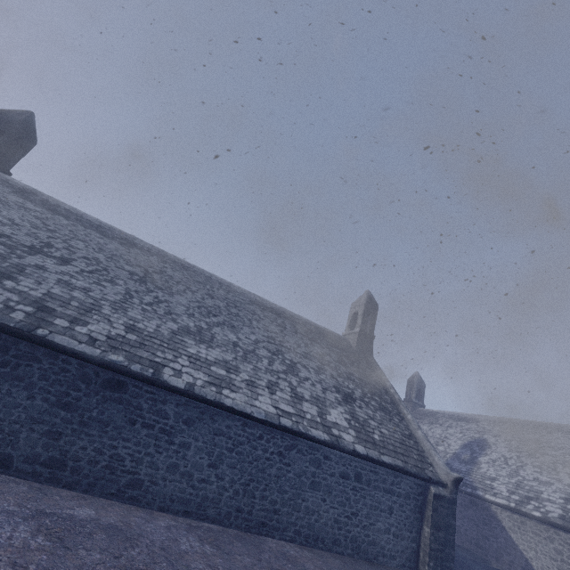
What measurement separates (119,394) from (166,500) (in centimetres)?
301

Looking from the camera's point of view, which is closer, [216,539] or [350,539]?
[216,539]

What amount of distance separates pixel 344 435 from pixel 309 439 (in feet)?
5.52

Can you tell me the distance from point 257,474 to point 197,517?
187 cm

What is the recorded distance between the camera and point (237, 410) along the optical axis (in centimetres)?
864

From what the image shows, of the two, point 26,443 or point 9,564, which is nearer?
point 9,564

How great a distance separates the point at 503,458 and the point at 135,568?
78.1 feet

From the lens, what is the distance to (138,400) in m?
7.85

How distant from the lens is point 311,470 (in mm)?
9203

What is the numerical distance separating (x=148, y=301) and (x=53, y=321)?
326 centimetres

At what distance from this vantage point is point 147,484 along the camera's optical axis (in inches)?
292

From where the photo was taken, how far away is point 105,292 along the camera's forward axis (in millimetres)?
10055

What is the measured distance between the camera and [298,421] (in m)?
9.61

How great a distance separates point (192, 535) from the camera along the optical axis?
22.1ft

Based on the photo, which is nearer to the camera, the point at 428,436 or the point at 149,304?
the point at 149,304

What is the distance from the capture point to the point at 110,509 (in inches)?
258

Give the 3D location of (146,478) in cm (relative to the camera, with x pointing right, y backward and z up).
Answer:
(-361, -743, -505)

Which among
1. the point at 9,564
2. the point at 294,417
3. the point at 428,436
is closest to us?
the point at 9,564

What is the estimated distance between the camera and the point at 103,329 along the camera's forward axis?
8.56 m

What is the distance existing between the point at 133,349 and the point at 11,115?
15.6 metres

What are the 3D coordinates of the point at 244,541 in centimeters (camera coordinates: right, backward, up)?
(-105, -736, -663)

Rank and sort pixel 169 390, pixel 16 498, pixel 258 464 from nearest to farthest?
pixel 16 498 < pixel 169 390 < pixel 258 464

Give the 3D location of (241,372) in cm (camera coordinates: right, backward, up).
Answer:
(-155, -1023, -315)
